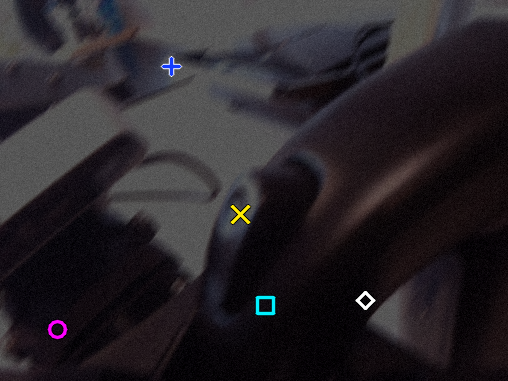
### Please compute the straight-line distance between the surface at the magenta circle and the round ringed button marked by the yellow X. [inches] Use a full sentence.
The estimated distance from the round ringed button marked by the yellow X to the surface at the magenta circle is 4.7 inches.

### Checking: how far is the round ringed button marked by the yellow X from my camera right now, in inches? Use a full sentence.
The range from the camera to the round ringed button marked by the yellow X is 3.1 inches.

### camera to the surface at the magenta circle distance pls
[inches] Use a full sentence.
Relative to the camera, the surface at the magenta circle sits at a depth of 6.3 inches.

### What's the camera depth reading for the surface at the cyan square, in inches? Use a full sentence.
The surface at the cyan square is at a depth of 3.3 inches.

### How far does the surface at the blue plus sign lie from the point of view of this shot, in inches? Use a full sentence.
Along the camera's viewing axis, the surface at the blue plus sign is 24.1 inches out.

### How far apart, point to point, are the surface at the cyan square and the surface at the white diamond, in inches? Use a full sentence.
Between the surface at the cyan square and the surface at the white diamond, the distance is 0.8 inches.

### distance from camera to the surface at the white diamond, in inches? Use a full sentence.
The surface at the white diamond appears at a camera distance of 3.2 inches.

